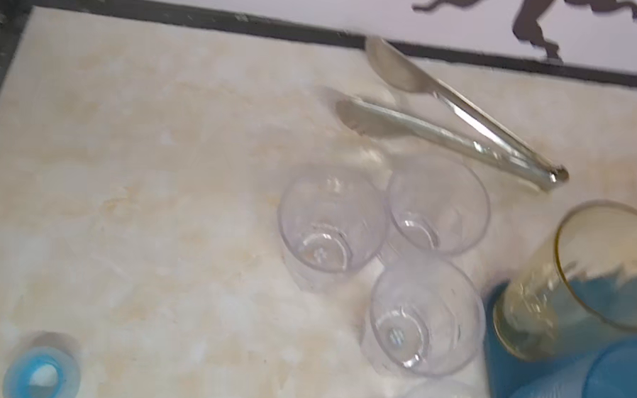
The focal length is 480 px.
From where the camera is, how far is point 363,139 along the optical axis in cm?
49.2

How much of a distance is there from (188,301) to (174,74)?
22.8 cm

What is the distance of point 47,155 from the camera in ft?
1.48

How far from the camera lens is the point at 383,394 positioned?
1.268 ft

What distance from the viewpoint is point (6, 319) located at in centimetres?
38.3

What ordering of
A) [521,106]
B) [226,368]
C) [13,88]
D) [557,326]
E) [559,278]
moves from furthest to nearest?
[521,106] > [13,88] > [226,368] > [557,326] > [559,278]

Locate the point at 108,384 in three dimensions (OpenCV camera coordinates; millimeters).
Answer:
(-166, 138, 370)

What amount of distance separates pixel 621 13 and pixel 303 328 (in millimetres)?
476

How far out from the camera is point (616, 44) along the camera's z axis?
1.870 ft

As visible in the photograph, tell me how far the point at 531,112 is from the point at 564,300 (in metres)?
0.28

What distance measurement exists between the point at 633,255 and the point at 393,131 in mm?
231

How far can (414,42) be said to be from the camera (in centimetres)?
57.8

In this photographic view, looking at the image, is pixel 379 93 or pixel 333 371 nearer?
pixel 333 371

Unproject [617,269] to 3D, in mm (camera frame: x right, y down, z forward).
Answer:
(216, 48, 339)

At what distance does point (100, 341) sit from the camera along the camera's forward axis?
383 mm

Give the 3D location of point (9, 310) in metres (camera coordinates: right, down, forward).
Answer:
(-0.252, 0.086, 0.387)

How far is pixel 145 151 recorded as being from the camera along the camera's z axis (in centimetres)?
46.2

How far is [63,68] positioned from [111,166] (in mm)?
121

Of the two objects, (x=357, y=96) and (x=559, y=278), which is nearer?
(x=559, y=278)

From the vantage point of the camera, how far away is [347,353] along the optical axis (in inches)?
15.65

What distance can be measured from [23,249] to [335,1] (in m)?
0.39

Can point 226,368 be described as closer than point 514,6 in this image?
Yes

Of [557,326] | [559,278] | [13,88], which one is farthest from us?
[13,88]
